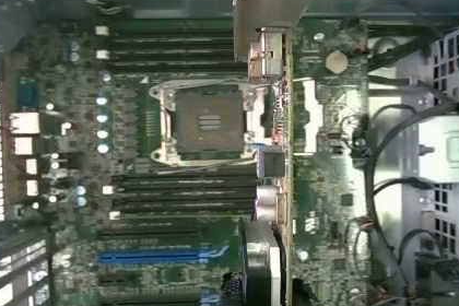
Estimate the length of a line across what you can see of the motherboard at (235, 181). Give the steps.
True size: about 29.1 cm
Endpoints: (27, 189), (362, 177)
Size in the image = sqrt((362 - 27)^2 + (189 - 177)^2) = 335 px
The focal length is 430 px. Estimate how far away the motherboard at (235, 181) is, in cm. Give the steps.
Distance from the camera = focal length * true size / size in the image = 430 * 29.1 / 335 = 37.4 cm
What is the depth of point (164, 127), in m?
0.376
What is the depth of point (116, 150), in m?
0.377
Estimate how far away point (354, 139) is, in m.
0.386
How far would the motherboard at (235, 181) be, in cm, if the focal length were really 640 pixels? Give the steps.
Distance from the camera = focal length * true size / size in the image = 640 * 29.1 / 335 = 55.6 cm
